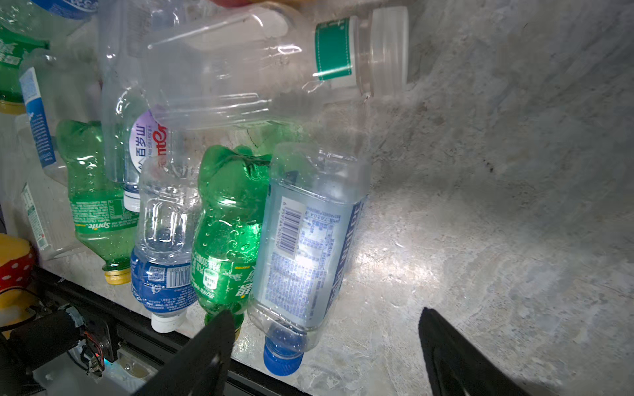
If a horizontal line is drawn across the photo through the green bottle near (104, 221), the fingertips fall below it.
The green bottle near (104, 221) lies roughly 24.6 cm from the fingertips.
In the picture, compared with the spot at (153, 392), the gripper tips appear higher.
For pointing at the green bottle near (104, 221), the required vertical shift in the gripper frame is down.
